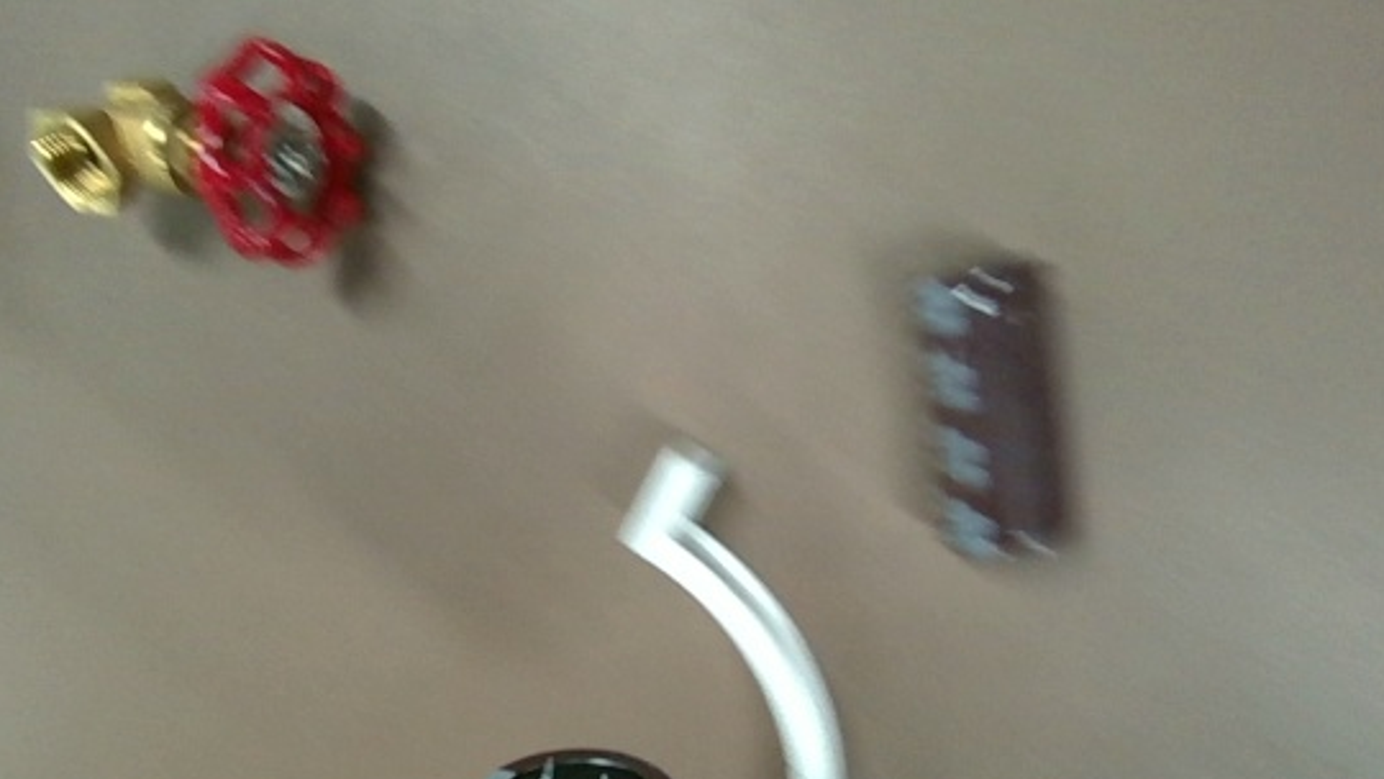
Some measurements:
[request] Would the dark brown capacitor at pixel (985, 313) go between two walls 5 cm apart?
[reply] Yes.
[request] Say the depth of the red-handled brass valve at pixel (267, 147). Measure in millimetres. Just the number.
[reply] 226
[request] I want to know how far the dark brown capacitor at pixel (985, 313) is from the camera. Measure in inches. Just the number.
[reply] 8.3
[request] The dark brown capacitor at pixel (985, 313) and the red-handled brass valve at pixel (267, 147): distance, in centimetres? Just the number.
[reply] 16.5
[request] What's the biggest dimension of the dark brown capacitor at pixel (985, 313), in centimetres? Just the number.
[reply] 6.3
